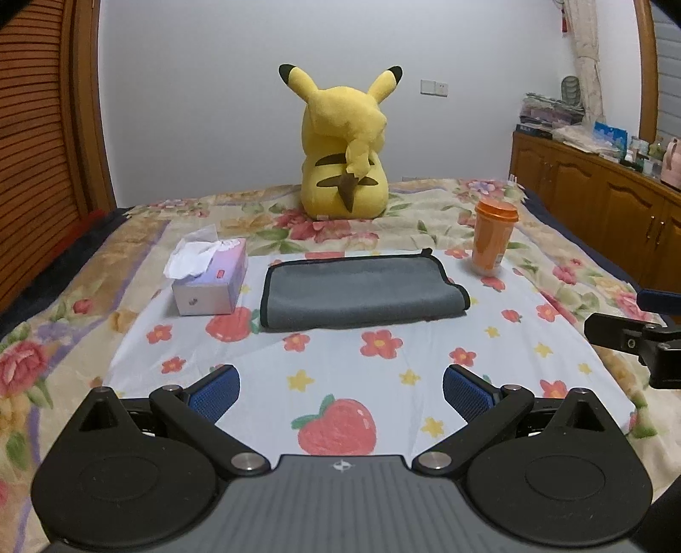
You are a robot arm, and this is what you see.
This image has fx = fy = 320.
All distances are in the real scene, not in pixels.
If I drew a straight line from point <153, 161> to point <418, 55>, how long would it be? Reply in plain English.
Around 1.67 meters.
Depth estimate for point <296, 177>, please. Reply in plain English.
1.74 meters.
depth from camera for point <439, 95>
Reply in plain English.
Estimated at 1.54 meters.
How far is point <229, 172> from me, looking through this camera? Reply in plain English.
Around 1.66 meters.
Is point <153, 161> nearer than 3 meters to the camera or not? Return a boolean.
True
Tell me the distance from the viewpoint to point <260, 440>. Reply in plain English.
I'd estimate 0.28 meters.
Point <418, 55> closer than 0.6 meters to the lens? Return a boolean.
False
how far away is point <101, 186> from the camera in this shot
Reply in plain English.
Around 1.39 meters.
